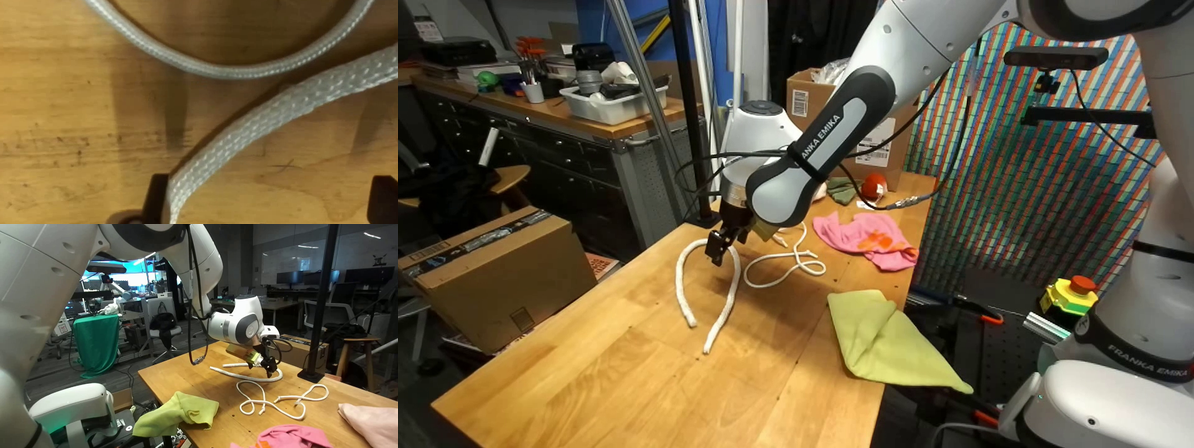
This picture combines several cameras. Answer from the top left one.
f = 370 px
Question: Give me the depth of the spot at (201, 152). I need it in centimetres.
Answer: 18.5 centimetres.

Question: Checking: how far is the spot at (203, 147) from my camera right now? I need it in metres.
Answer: 0.187 metres.

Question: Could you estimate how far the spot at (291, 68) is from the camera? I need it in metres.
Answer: 0.163 metres.

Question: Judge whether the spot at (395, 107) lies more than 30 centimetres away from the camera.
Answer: Nope.

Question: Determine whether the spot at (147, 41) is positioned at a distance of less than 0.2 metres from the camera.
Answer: Yep.

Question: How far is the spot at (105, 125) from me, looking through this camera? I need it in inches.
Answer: 7.2 inches.

